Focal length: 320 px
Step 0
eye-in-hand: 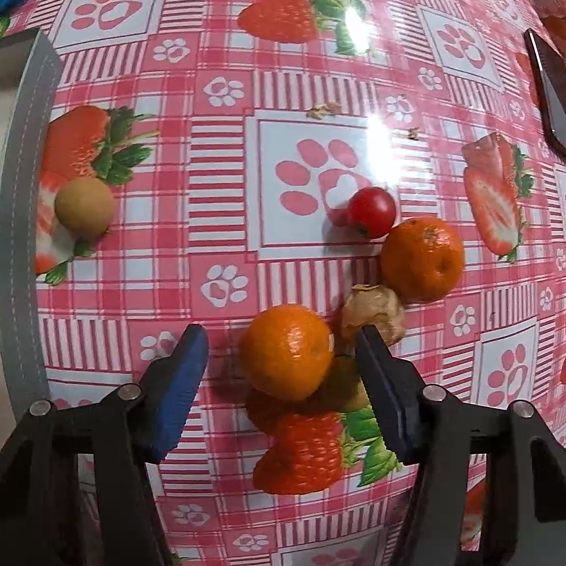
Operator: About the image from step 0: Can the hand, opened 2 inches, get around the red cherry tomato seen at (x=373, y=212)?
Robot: Yep.
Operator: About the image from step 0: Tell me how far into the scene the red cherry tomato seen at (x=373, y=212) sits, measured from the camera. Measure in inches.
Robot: 5.2 inches.
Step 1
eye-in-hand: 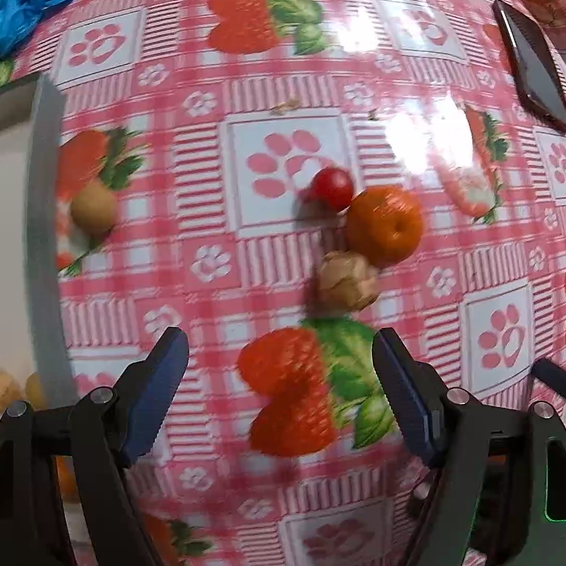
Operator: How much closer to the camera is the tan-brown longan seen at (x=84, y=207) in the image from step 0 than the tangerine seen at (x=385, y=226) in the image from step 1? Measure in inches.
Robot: 1.2 inches.
